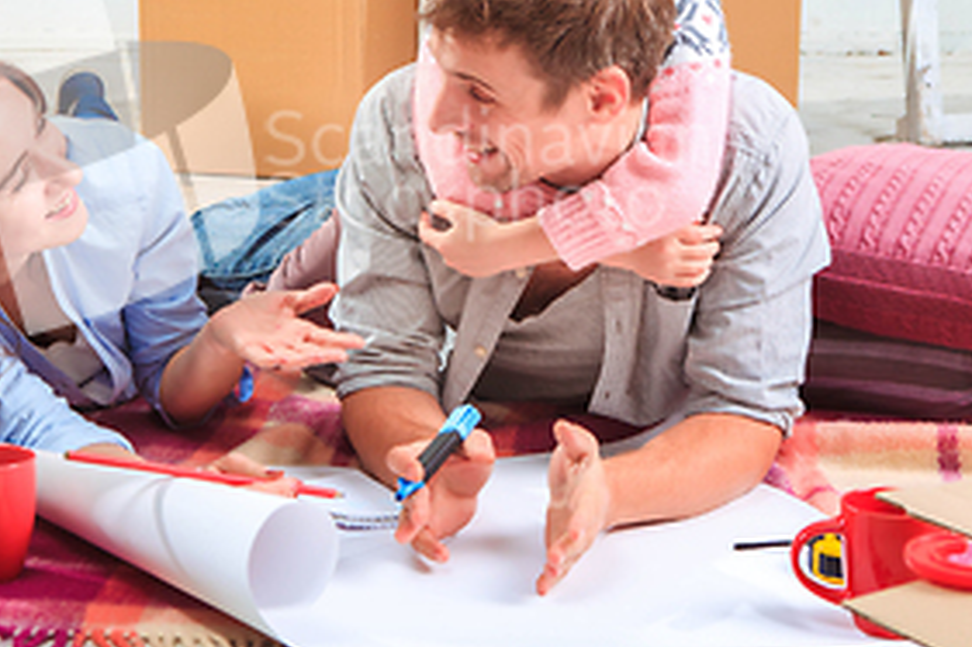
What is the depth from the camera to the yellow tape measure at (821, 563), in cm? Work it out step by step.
Opposite edges: (828, 531), (828, 588)
Actual size across the line of sight: about 3.8 cm
Size in pixels = 588 - 531 = 57 px
Focal length: about 1610 px
Distance from the camera = focal length * actual size / size in pixels = 1610 * 3.8 / 57 = 107.3 cm
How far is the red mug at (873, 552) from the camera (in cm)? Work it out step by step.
Opposite edges: (811, 592), (909, 514)
Actual size across the line of sight: about 8.0 cm
Size in pixels = sqrt((909 - 811)^2 + (592 - 514)^2) = 125 px
Distance from the camera = focal length * actual size / size in pixels = 1610 * 8.0 / 125 = 103.0 cm
